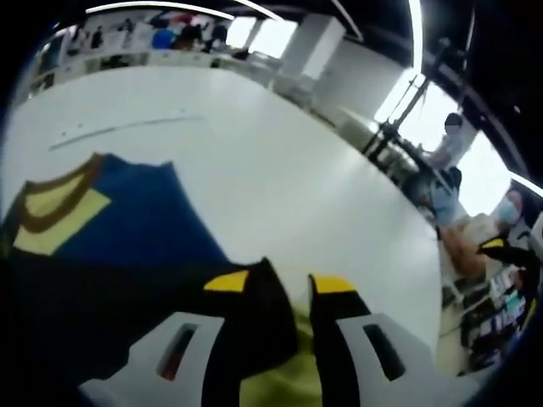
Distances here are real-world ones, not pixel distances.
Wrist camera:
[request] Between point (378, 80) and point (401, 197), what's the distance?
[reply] 463.3 cm
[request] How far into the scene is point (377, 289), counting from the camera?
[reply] 17.2 cm
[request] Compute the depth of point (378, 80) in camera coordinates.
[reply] 328.4 cm
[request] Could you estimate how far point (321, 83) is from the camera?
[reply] 421.6 cm
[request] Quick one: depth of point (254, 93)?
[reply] 54.6 cm
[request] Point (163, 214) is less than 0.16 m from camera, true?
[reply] yes
